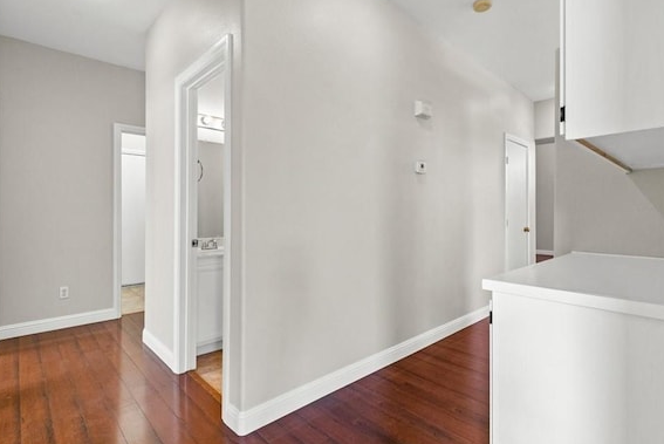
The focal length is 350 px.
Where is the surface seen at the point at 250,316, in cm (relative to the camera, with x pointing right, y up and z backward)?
(-42, -49, -186)

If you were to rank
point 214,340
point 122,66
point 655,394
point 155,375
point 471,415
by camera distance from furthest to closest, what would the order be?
point 122,66 > point 214,340 > point 155,375 > point 471,415 > point 655,394

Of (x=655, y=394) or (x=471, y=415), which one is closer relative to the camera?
(x=655, y=394)

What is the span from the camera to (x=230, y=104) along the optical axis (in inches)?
76.7

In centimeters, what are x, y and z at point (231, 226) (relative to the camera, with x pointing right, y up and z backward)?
(-54, -2, -193)

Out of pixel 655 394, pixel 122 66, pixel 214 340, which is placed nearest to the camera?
pixel 655 394

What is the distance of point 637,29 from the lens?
2.94 feet

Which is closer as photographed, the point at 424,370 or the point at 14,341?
the point at 424,370

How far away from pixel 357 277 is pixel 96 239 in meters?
3.01

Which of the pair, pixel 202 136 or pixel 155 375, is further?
pixel 202 136

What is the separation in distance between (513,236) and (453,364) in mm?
2491

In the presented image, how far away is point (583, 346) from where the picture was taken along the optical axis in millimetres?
994

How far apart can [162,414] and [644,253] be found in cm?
270

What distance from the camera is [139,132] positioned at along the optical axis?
4.03 m

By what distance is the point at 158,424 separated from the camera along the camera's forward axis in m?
1.95

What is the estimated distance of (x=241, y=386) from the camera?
6.05 ft

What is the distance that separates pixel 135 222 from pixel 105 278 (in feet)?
7.24

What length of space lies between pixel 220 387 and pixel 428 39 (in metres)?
3.19

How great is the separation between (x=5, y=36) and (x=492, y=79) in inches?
191

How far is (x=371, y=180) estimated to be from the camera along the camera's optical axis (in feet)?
8.26

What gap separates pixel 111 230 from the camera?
391 cm

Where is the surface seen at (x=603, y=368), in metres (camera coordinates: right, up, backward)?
(0.75, -0.40, -0.96)

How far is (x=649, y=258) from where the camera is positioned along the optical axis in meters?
1.69
